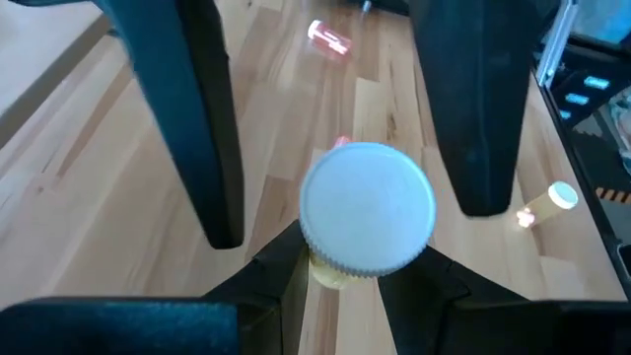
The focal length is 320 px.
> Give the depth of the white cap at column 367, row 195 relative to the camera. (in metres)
0.069 metres
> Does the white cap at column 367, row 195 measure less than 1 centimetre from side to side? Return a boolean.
false
